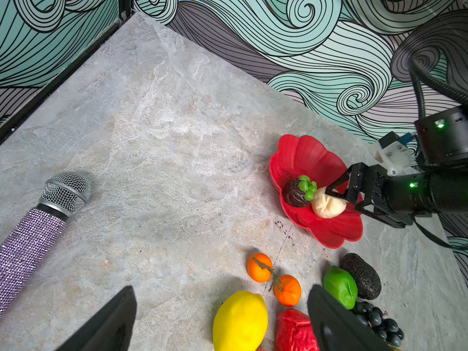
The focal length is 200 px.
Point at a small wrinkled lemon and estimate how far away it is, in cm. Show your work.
Position in the image: (240, 319)
Endpoints: (214, 321), (268, 321)
Apparent size = 268 - 214 = 54 px
True size: about 7.2 cm
Distance from the camera = focal length * true size / apparent size = 200 * 7.2 / 54 = 26.7 cm
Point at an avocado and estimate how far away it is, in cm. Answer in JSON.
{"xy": [361, 271], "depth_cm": 37.5}
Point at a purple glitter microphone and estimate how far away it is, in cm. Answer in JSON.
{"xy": [18, 255], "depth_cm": 21.0}
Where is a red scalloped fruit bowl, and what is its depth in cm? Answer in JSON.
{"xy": [303, 156], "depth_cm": 49.8}
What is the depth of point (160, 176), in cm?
35.2
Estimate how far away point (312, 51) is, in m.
0.555
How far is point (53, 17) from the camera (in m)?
0.358
